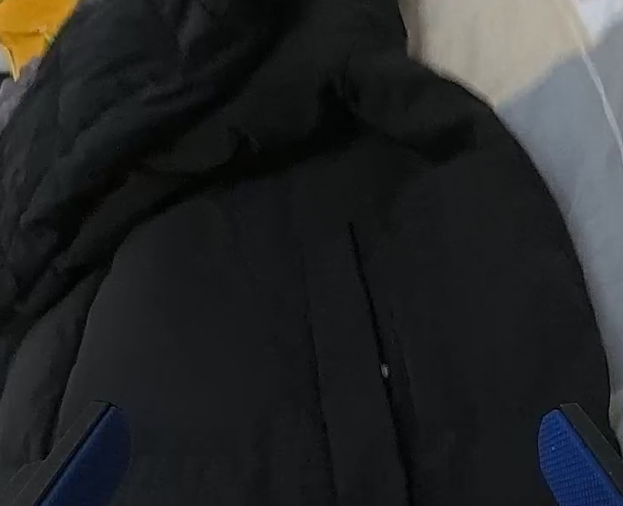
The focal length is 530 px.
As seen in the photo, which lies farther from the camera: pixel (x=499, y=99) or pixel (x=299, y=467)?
I think pixel (x=499, y=99).
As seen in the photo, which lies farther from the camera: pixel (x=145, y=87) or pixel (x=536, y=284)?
I think pixel (x=145, y=87).
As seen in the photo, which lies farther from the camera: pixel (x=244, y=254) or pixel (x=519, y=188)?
I think pixel (x=244, y=254).
